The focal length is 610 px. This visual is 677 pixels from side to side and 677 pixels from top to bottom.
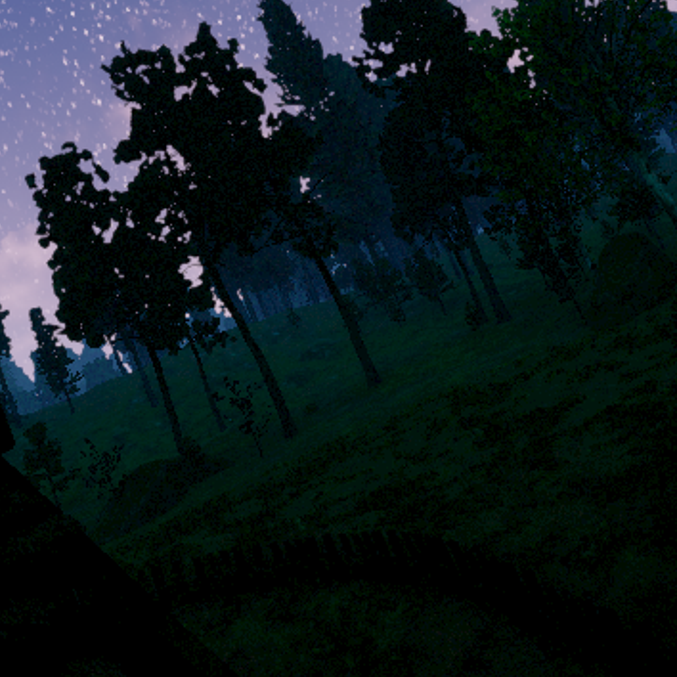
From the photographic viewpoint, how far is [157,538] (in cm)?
3385

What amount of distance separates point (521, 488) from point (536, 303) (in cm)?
5040

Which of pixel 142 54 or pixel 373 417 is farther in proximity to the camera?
pixel 142 54

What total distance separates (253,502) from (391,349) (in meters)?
41.1

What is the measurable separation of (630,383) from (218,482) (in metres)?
29.3

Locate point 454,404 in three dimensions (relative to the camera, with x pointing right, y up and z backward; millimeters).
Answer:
(6406, -3548, -33672)

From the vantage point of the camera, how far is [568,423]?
22.0 metres

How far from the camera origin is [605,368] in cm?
2788

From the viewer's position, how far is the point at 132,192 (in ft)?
154

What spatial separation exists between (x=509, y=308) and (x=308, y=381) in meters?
25.6

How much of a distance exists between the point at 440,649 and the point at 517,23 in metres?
40.7

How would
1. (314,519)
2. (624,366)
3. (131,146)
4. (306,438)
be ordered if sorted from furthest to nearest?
(131,146) > (306,438) > (624,366) > (314,519)

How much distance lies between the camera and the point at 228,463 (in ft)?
170

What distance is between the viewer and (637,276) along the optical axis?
37379mm

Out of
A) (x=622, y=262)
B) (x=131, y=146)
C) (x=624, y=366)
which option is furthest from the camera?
(x=131, y=146)

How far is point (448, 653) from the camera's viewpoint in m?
11.7

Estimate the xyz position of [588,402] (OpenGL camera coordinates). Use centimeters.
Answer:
(984, -248, -2378)

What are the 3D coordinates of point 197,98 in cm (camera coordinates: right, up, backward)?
(-1298, 2236, -5599)

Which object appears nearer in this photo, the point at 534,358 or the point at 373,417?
the point at 534,358

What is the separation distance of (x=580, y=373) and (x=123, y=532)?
2922 centimetres

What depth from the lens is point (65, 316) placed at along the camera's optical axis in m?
48.9

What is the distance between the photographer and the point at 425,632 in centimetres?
1277

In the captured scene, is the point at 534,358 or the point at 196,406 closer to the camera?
the point at 534,358
